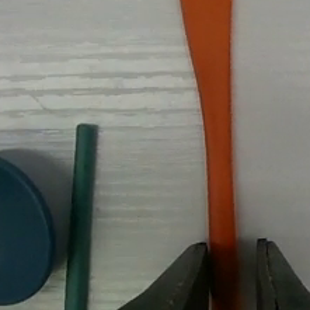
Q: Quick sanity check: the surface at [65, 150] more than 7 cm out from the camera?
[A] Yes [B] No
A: A
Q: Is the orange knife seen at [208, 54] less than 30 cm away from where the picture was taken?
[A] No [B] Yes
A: B
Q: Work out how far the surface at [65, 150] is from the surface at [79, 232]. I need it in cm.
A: 2.2 cm
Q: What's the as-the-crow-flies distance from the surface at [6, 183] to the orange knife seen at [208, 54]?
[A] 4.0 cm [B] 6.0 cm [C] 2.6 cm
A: B
